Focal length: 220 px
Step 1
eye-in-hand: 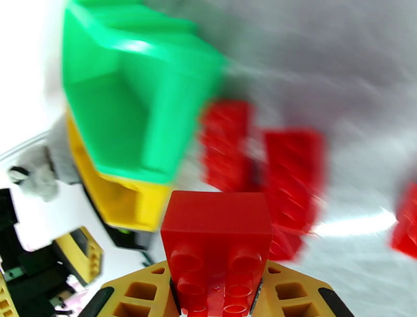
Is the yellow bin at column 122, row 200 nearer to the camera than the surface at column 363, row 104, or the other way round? The surface at column 363, row 104 is closer to the camera.
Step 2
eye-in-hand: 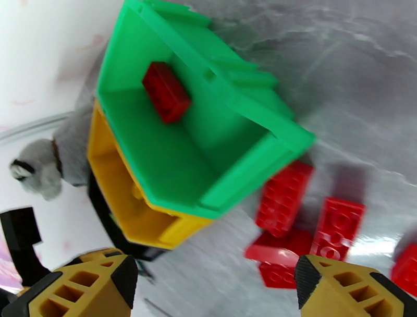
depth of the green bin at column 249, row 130 Close to 7.3 in.
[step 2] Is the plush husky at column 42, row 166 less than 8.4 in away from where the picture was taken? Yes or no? No
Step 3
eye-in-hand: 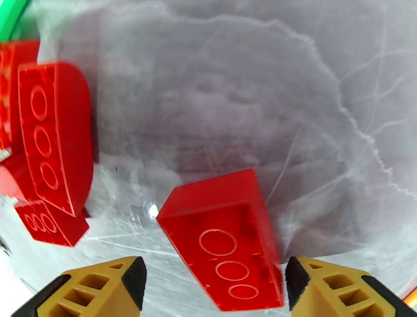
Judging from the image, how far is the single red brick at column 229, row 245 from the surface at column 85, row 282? Roughly 2.2 in in a straight line.
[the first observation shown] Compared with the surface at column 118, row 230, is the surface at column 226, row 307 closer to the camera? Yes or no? Yes
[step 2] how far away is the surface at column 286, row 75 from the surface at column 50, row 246 Best guess: 30.6 in.
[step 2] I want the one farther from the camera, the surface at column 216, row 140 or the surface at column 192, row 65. the surface at column 216, row 140
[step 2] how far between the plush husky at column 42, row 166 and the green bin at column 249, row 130 That's roughly 12.9 in.
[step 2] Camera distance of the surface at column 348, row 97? It's about 5.0 in away.
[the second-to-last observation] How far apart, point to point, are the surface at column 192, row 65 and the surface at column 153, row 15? About 2.2 in.
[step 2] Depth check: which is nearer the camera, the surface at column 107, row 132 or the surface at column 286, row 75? The surface at column 286, row 75 is closer.
